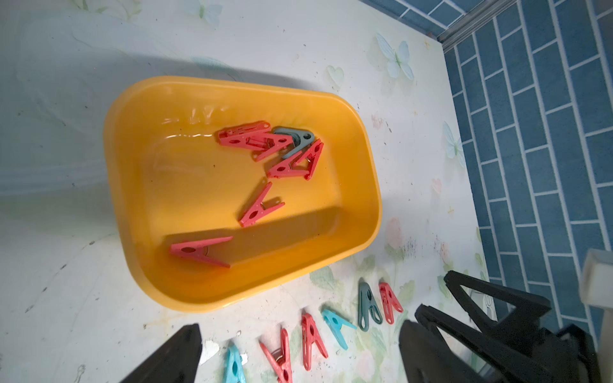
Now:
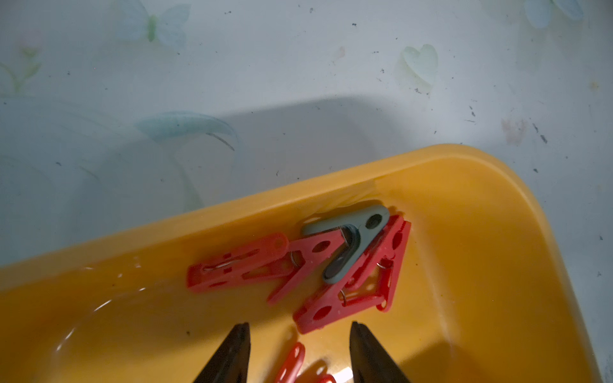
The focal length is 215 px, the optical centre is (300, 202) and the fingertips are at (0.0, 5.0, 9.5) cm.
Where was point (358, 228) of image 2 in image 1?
[299, 137]
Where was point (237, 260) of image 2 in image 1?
[245, 130]
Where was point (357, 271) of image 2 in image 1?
[297, 156]
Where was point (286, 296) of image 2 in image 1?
[263, 160]
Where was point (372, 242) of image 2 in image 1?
[305, 146]
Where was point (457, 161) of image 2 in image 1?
[338, 104]
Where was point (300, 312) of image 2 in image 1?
[270, 167]
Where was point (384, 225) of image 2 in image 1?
[311, 141]
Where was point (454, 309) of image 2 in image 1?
[340, 189]
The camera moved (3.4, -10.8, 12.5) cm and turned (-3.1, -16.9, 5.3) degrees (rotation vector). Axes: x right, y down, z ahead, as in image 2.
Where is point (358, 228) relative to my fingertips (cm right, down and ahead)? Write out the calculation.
Match in image 1: (299, 137)
Lens distortion: small, but non-square pixels can throw off triangulation
Estimated depth ≈ 12.9 cm
Right of the camera = (x - centre x) · depth / focal length = (358 - 300) · 12.9 / 215 = 3.5 cm
Down from the camera = (y - centre y) · depth / focal length = (228 - 202) · 12.9 / 215 = 1.6 cm
Offset = (right, down, depth) - fingertips = (3.5, 1.6, 12.9) - (0.0, 5.0, 9.5) = (3.5, -3.4, 3.4) cm
Is that point where the fingertips would close? no
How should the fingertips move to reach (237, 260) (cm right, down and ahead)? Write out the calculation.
Match in image 1: (245, 130)
Lens distortion: small, but non-square pixels can throw off triangulation
Estimated depth ≈ 11.6 cm
Right of the camera ≈ -3.4 cm
Down from the camera ≈ 2.9 cm
Offset = (right, down, depth) - fingertips = (-3.4, 2.9, 11.6) - (0.0, 5.0, 9.5) = (-3.4, -2.1, 2.1) cm
Is that point where the fingertips would close? no
